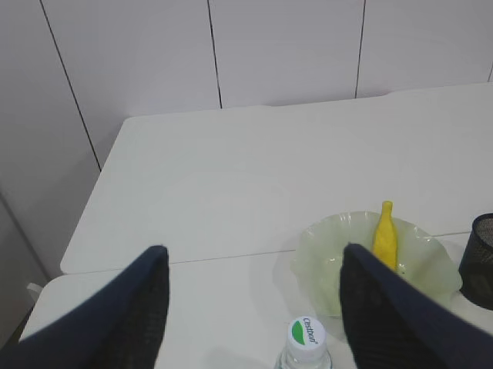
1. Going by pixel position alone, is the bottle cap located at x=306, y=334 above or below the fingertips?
below
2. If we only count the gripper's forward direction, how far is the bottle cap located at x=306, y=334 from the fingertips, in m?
approximately 0.137 m
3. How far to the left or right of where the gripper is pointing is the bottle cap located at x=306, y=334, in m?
0.045 m to the right
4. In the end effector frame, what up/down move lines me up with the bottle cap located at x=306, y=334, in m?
0.158 m down
